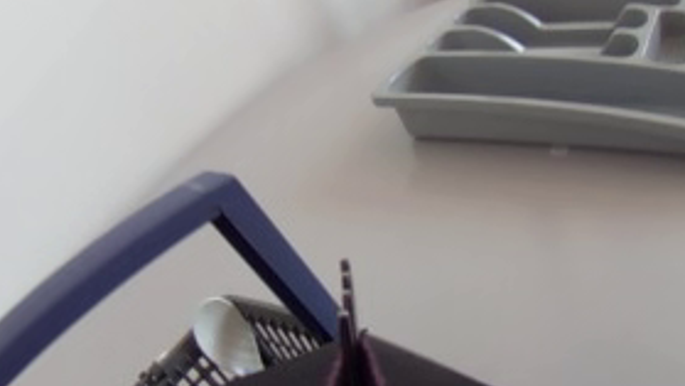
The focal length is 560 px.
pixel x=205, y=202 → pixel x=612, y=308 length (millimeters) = 260
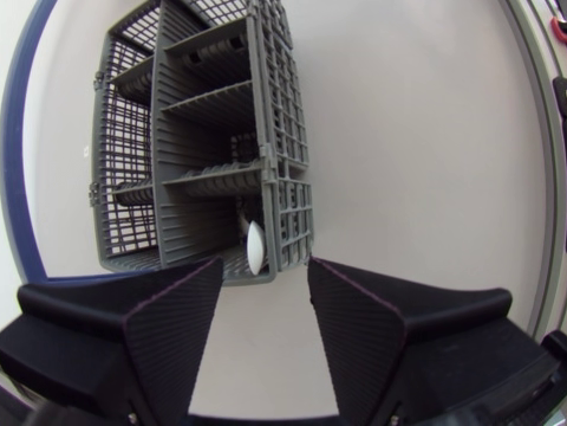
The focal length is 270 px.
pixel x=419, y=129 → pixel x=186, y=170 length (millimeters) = 198
